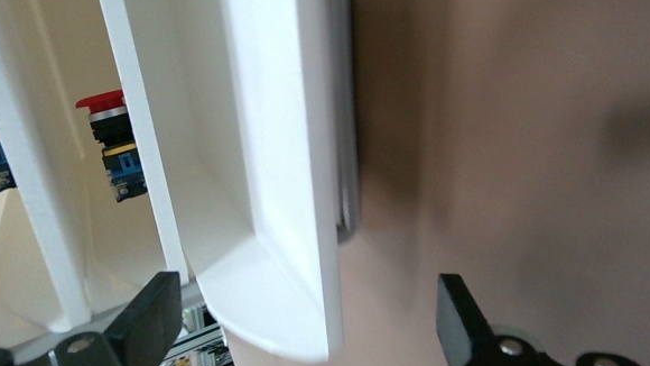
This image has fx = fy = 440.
Operator: How much up or down, in gripper terms, separates the jaws' aim from the red-capped button located at (100, 103), in cm? A rough figure will do. Spell it out.
Robot: seven centimetres up
